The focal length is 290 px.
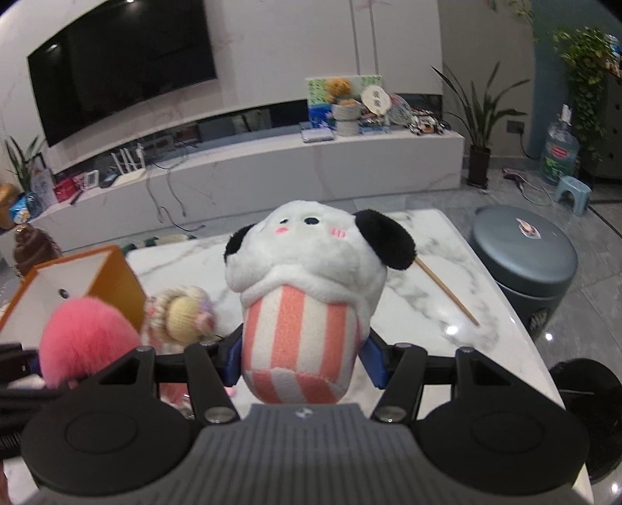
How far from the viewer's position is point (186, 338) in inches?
11.97

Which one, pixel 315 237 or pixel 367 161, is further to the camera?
pixel 367 161

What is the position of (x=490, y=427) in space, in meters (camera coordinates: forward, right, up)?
(0.045, 0.039, -0.036)

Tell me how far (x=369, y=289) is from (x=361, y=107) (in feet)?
4.651

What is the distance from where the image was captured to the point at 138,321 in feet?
1.211

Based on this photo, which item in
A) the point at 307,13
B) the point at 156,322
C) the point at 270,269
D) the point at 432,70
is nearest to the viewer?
the point at 270,269

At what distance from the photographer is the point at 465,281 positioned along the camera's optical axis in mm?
373

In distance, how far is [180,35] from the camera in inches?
38.71

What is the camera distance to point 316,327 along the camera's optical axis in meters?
0.104

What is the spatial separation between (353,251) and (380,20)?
161.5cm

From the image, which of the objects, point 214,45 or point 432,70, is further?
point 432,70

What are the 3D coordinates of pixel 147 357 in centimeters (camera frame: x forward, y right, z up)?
(7.9, -5.0, -3.0)

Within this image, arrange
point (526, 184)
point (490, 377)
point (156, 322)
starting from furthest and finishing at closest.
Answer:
point (526, 184)
point (156, 322)
point (490, 377)

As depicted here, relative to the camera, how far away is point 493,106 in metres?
1.148

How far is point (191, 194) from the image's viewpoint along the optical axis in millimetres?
1375

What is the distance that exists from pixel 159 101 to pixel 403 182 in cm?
139.2

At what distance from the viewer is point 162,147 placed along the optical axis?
1.423 m

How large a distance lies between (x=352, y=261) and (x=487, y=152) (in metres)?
1.669

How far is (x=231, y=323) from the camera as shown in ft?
1.216

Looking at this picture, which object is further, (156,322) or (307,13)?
(307,13)

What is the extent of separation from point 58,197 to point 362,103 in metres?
2.008

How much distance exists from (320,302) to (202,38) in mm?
1488

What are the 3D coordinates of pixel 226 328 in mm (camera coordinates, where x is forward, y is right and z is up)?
(364, -104, -88)
